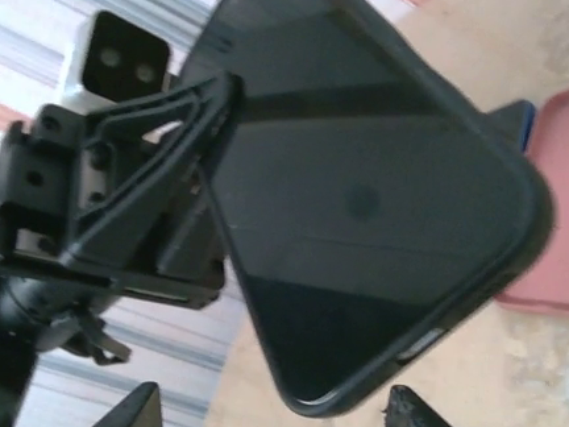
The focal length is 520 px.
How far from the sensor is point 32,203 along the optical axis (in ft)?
0.628

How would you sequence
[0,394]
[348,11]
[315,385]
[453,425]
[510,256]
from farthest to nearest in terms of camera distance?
[453,425]
[0,394]
[348,11]
[315,385]
[510,256]

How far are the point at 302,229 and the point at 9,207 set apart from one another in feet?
0.398

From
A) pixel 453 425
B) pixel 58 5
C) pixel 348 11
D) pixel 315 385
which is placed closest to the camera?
pixel 315 385

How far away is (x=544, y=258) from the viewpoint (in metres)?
0.315

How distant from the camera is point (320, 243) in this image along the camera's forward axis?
0.124 meters

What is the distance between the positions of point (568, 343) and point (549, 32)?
24.3cm

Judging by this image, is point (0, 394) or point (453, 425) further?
point (453, 425)

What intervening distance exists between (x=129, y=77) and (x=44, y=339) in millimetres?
142

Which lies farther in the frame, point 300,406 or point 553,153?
point 553,153

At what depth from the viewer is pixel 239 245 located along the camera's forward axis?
149 mm

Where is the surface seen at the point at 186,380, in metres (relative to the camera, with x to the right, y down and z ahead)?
(-0.152, 0.257, 0.787)

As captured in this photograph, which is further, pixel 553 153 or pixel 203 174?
pixel 553 153

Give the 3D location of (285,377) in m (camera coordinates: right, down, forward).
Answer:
(0.000, 0.039, 0.121)

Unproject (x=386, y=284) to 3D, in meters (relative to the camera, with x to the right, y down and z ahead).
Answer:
(0.021, 0.015, 0.107)

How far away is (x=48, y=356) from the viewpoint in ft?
2.349

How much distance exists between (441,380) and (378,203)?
0.278 metres

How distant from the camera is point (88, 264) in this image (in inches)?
7.43

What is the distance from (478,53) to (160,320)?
56.5cm

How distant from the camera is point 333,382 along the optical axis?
0.110 metres

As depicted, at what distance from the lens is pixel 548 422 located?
0.272 metres

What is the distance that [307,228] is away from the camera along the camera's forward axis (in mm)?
129
